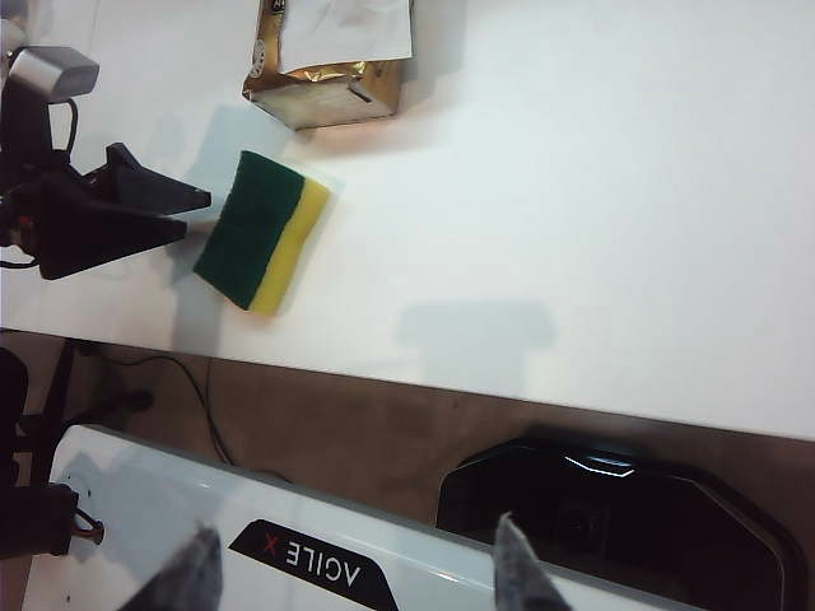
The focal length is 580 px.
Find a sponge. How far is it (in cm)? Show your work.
Location: (273, 206)
Endpoints: (229, 298), (287, 168)
Span in the image = sqrt((287 - 229)^2 + (298 - 168)^2) = 142 px
Actual span ≈ 10.1 cm
Distance from the camera = focal length * actual span / span in the image = 580 * 10.1 / 142 = 41.3 cm
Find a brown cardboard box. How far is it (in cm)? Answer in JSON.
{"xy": [333, 94], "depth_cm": 37.4}
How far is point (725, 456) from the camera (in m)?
0.925
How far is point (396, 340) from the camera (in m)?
0.367
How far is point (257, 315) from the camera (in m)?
0.443
